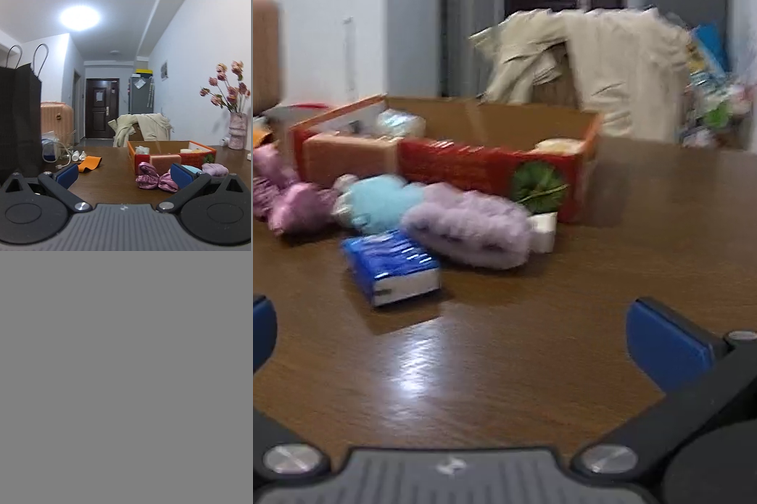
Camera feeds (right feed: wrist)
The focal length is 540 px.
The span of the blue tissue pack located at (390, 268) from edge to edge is 6.1 cm.
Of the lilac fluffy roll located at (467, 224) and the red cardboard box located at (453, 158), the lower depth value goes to the lilac fluffy roll.
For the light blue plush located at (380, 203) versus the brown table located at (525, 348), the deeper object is the light blue plush.
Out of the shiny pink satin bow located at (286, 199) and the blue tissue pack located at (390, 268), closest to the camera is the blue tissue pack.
